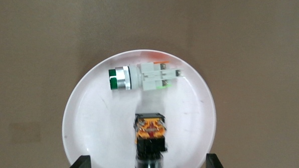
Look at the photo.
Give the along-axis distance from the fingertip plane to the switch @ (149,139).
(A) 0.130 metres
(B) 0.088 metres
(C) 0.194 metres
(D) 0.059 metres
(D) 0.059 metres
